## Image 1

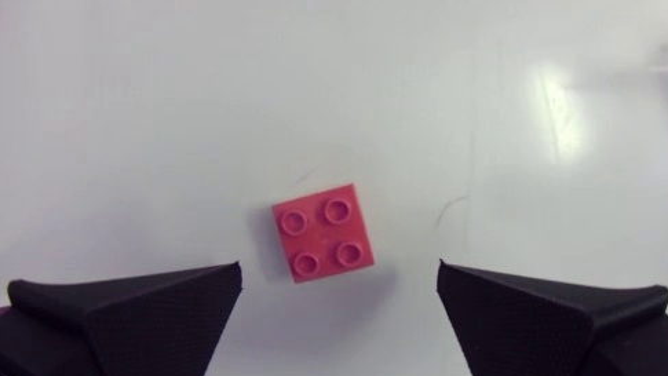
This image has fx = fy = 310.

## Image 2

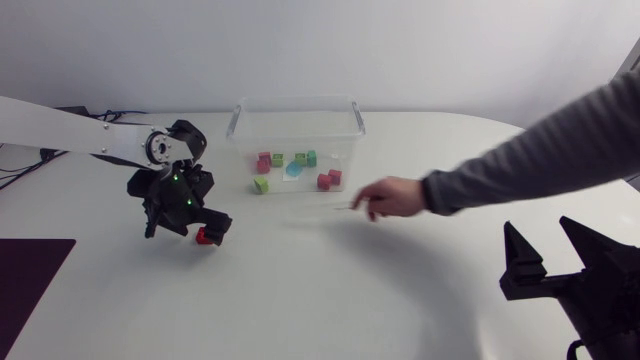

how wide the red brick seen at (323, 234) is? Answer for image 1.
~3 cm
